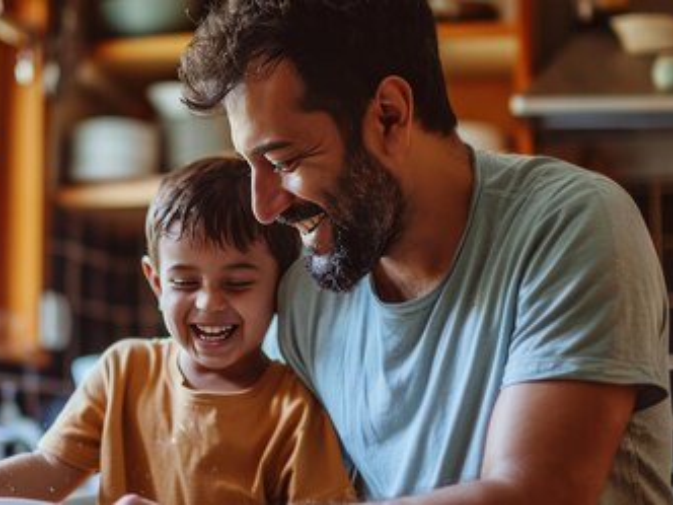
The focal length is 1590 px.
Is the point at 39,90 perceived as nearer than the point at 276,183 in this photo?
No

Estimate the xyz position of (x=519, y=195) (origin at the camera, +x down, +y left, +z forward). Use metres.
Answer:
(-0.05, -0.17, 1.52)

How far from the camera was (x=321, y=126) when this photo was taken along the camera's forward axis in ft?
4.90

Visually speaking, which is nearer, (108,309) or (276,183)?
(276,183)

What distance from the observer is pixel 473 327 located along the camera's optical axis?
4.88 ft

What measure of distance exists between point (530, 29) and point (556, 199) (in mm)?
1639

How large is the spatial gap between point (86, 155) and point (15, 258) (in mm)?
260

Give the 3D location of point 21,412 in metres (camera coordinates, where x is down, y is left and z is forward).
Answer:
(0.32, 0.62, 3.13)

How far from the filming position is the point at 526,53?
3.03 m

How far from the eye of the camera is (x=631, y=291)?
4.56ft

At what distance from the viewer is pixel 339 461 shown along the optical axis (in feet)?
5.25

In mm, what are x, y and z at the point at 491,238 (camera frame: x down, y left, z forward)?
(-13, -146, 1511)

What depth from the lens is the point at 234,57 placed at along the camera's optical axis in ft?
4.92

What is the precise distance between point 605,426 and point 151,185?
1876 millimetres

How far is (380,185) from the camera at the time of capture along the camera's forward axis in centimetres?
152

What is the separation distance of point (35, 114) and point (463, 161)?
176 cm

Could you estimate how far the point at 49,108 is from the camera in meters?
3.20

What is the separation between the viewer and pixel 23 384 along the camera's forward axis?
3137 millimetres

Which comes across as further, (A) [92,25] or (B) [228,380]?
(A) [92,25]

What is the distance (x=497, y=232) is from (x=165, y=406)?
0.41 m

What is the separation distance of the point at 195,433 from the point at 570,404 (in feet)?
1.46
